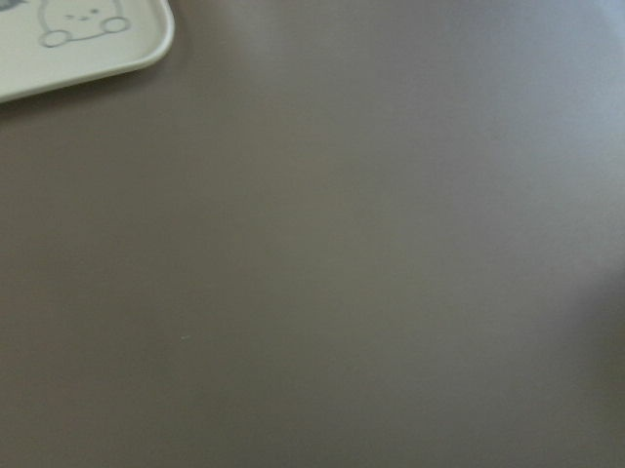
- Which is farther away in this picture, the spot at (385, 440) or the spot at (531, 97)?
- The spot at (531, 97), I'd say.
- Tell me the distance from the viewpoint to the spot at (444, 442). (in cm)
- The camera is 29.9 cm from the spot at (444, 442).
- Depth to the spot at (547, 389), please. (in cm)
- Its depth is about 31.8 cm.
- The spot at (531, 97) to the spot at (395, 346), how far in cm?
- About 23.0 cm, straight-line.
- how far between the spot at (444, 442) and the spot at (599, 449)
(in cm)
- 11.5 cm
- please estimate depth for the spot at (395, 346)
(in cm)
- The camera is 30.7 cm from the spot at (395, 346).
